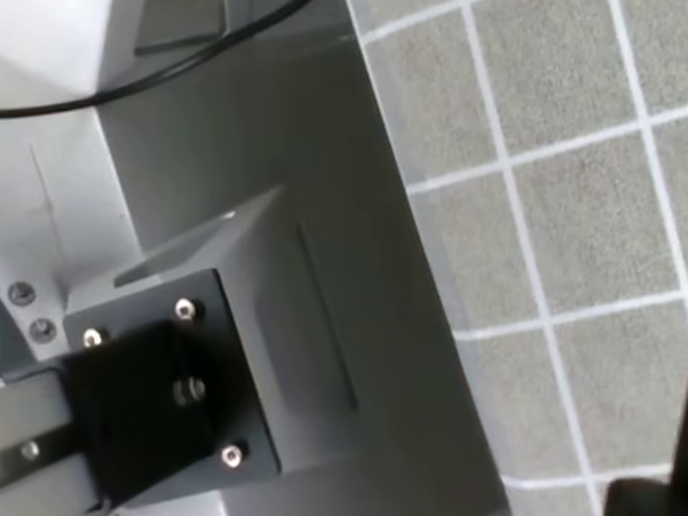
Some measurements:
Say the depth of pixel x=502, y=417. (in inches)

12.2 inches.

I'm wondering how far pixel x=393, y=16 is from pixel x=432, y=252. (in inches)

2.9 inches.

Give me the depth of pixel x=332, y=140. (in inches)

23.9 inches.

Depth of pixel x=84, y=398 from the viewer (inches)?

11.1 inches.

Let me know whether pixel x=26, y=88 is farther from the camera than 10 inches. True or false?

True.

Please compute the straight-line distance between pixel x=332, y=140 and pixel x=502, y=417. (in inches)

12.9 inches.

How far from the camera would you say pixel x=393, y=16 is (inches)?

12.0 inches.

